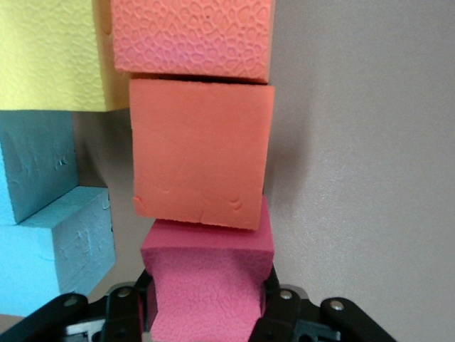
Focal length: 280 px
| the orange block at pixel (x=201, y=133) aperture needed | 5.5 cm. |
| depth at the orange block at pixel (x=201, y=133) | 11.0 cm. |
